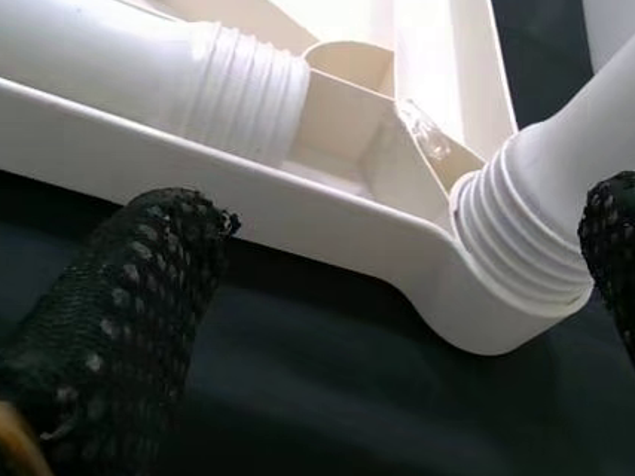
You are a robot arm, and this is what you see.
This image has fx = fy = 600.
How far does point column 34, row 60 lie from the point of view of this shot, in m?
I'd estimate 0.153 meters.
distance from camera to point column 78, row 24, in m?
Point column 78, row 24 sits about 0.153 meters away.
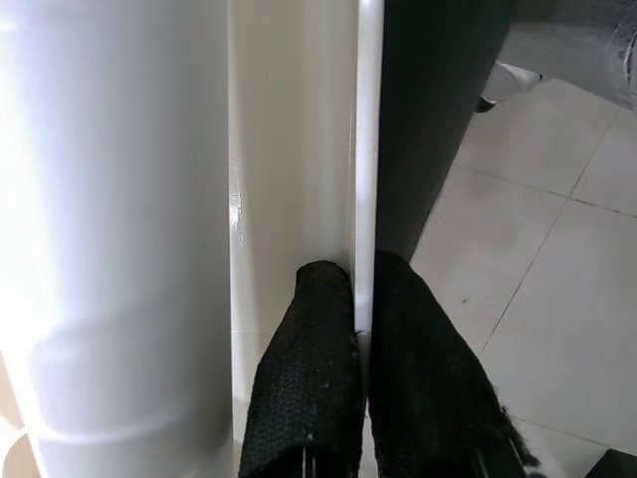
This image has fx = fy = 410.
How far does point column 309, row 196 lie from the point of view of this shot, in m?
I'd estimate 0.109 meters.
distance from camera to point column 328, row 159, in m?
Point column 328, row 159 sits about 0.104 meters away.
